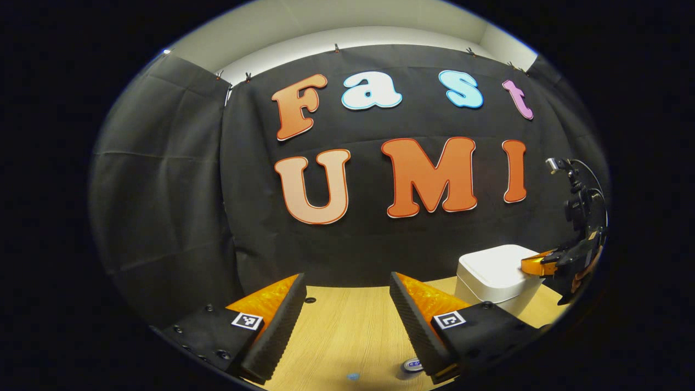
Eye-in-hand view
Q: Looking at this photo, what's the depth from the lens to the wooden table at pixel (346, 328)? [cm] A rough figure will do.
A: 39 centimetres.
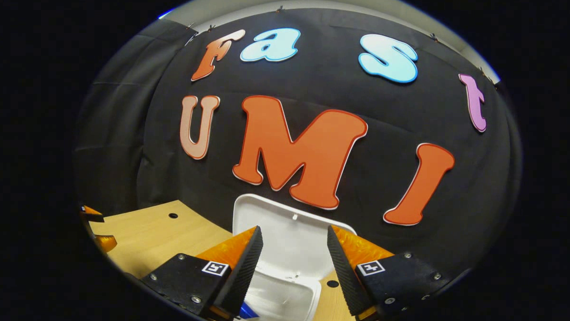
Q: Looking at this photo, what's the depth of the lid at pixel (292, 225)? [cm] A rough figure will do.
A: 19 centimetres.
